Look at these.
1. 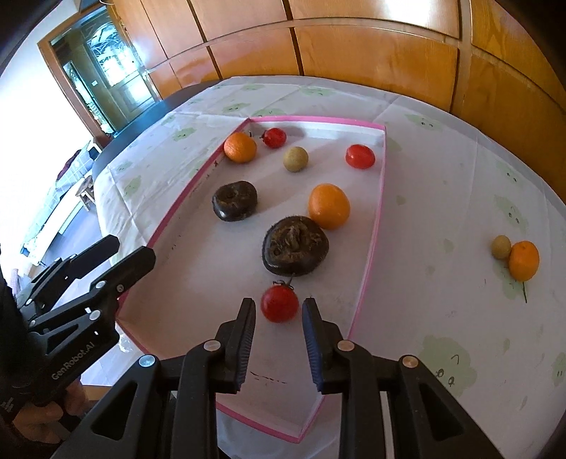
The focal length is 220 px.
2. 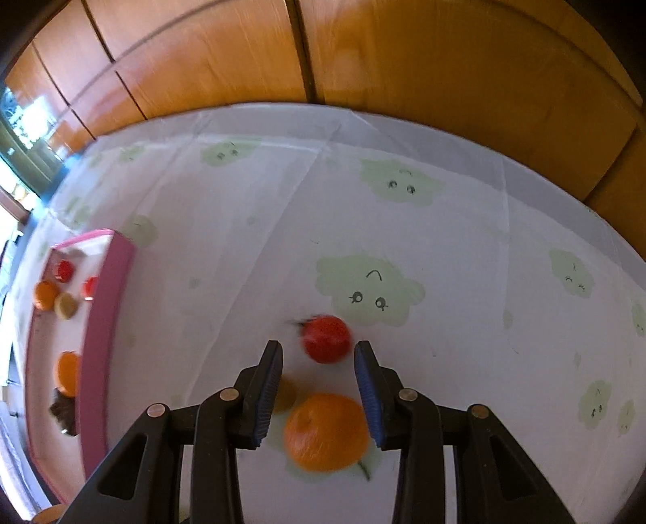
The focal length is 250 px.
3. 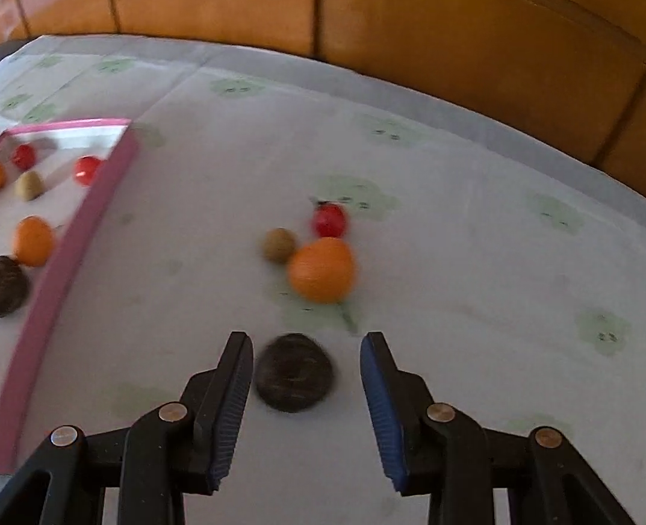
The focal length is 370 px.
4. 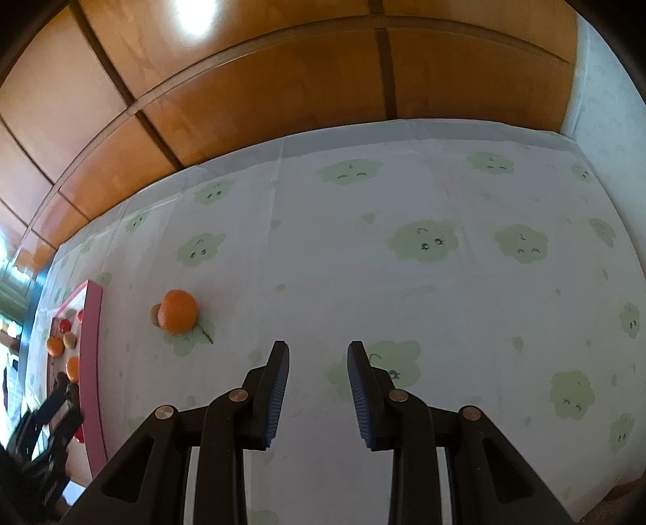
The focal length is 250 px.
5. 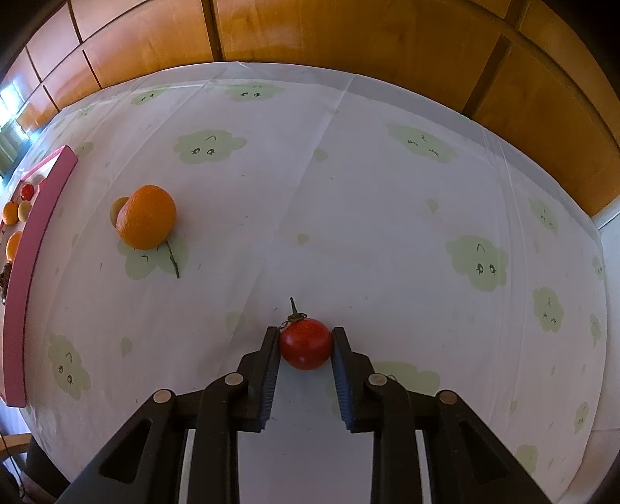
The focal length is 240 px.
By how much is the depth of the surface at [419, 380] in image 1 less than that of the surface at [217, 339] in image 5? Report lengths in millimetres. 65
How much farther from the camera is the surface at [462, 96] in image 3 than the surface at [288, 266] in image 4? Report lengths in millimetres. 163
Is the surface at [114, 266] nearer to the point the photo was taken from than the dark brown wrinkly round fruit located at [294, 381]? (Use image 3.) No
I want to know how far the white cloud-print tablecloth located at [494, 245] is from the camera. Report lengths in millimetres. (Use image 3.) 269
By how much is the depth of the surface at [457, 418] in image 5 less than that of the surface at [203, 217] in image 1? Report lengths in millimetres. 166
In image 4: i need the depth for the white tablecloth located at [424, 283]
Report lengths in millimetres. 182
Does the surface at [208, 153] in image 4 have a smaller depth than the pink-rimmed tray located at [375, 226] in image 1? No
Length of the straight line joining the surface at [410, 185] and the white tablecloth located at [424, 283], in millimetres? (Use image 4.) 110
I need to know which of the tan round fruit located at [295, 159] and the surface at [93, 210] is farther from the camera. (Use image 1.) surface at [93, 210]
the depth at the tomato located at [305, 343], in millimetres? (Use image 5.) 101
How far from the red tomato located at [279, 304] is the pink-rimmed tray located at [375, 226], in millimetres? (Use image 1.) 85
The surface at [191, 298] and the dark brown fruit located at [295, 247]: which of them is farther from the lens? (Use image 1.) surface at [191, 298]
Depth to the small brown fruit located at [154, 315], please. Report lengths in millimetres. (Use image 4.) 210
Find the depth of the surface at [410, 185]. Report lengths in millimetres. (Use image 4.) 228
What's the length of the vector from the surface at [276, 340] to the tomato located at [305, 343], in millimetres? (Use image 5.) 14
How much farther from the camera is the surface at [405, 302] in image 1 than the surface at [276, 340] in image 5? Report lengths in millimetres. 35
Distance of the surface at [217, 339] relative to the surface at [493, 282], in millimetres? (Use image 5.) 188
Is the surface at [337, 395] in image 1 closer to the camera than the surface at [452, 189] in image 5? Yes
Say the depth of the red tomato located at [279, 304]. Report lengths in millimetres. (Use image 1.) 138
